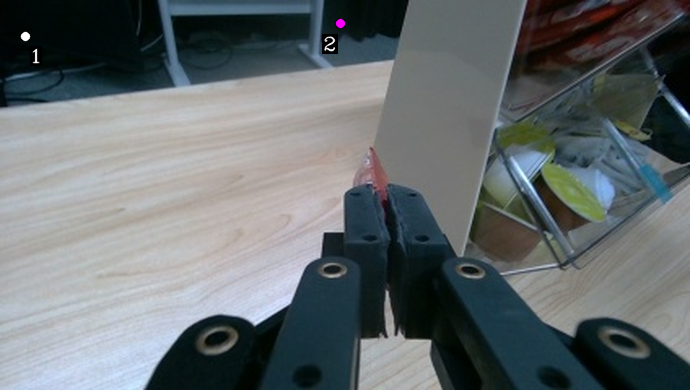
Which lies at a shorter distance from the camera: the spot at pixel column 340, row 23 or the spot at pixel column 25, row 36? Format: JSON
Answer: {"estimate": "spot at pixel column 25, row 36"}
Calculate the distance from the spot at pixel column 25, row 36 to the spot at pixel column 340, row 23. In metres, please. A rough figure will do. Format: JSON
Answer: {"estimate_m": 1.56}
